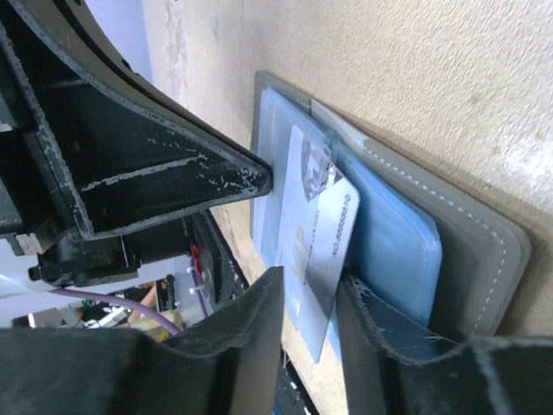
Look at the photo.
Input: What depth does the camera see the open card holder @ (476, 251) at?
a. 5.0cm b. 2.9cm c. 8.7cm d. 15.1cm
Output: c.
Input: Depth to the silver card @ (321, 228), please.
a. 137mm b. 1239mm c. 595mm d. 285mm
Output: a.
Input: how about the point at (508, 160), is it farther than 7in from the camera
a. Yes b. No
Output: b.
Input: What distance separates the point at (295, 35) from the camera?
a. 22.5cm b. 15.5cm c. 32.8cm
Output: b.
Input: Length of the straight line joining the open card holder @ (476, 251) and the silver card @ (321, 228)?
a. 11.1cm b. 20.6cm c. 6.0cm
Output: c.
